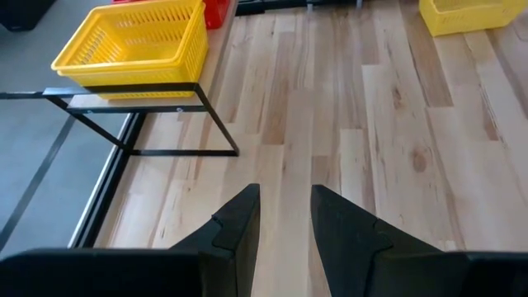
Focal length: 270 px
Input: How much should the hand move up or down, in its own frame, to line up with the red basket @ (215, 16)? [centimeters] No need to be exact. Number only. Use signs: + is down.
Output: -11
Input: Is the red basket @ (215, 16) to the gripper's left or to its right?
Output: left
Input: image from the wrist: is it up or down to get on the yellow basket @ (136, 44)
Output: up
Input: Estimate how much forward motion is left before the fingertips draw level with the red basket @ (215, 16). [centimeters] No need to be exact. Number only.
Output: 32
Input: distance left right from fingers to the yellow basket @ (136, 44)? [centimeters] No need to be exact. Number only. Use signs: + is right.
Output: -19
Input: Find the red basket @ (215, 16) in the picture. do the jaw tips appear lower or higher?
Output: Lower
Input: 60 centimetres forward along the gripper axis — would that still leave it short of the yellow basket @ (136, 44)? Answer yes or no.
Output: No
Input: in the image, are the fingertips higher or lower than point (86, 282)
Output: Higher
